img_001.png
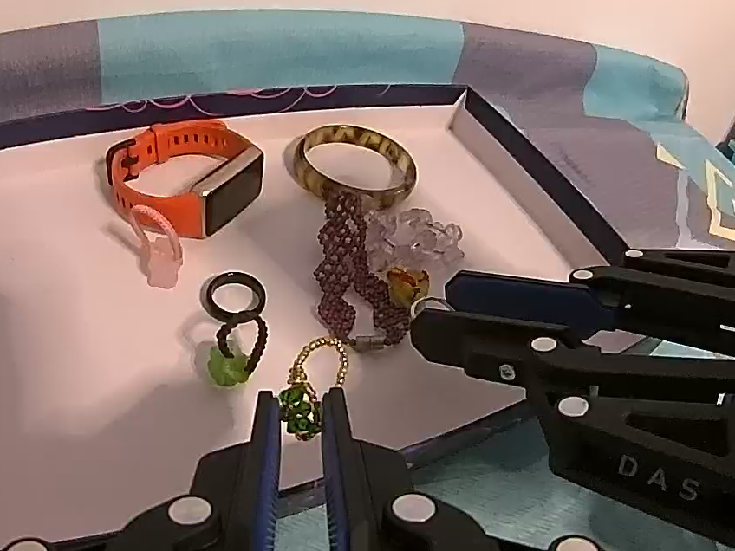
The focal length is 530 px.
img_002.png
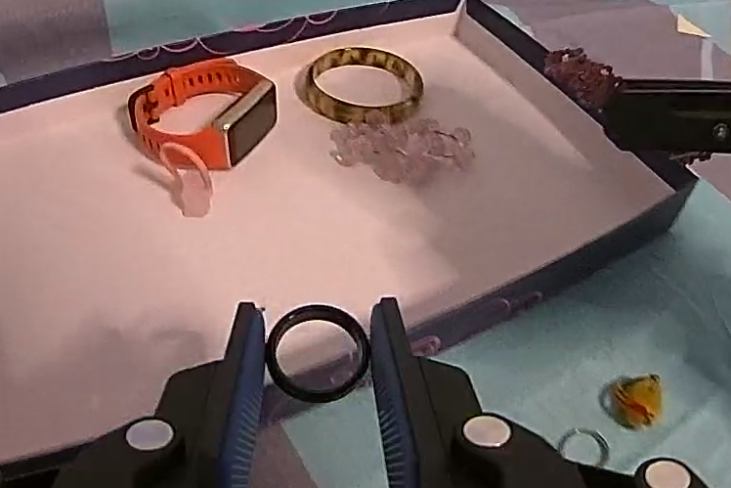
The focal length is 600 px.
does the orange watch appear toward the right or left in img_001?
Left.
